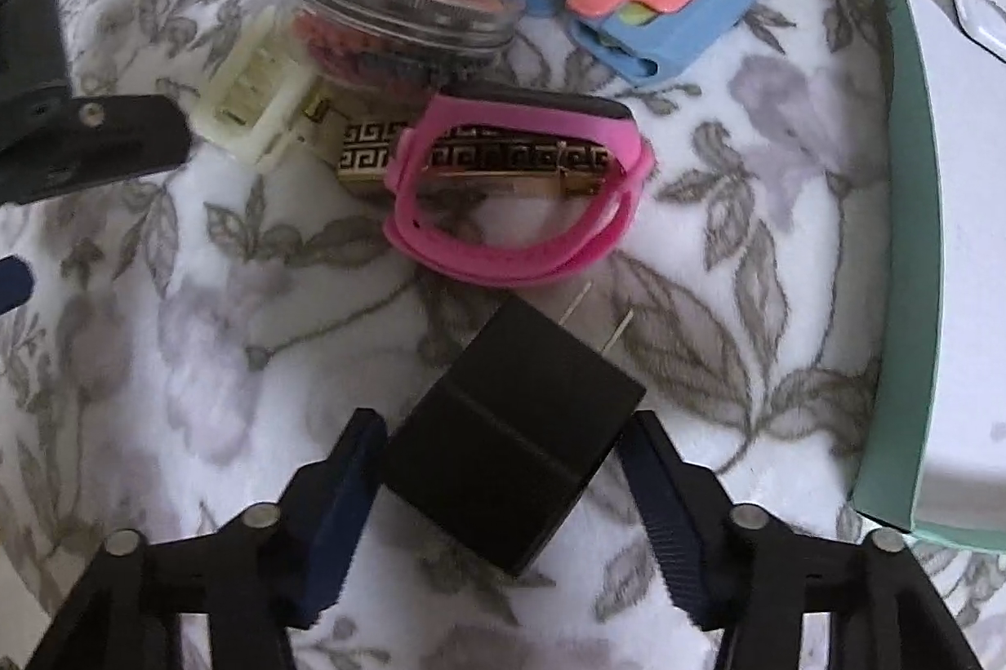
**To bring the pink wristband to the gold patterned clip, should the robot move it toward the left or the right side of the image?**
Left.

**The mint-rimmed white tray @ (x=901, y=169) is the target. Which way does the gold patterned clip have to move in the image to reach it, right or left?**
Right.

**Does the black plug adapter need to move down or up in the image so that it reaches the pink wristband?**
Up.

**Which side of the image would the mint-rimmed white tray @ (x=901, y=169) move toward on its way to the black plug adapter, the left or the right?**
Left.

